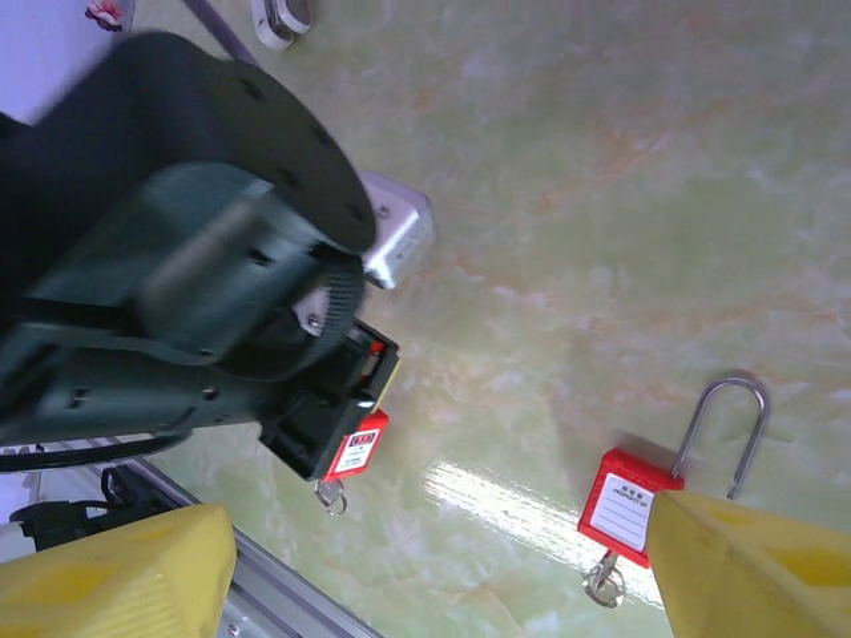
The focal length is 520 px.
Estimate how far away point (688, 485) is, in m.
0.260
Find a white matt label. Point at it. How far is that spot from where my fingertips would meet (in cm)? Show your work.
Where the fingertips would meet: at (438, 522), depth ≈ 9.3 cm
White matt label: at (621, 512), depth ≈ 25.8 cm
Ahead = object depth − fingertip depth = 25.8 − 9.3 = 16.5 cm
Right of the fingertips ≈ 9.5 cm
Down from the fingertips ≈ 6.0 cm
Straight-line distance = √(ahead² + right² + down²) = √(16.5² + 9.5² + 6.0²) = 20.0 cm
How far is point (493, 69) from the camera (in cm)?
32.8
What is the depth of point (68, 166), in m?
0.101
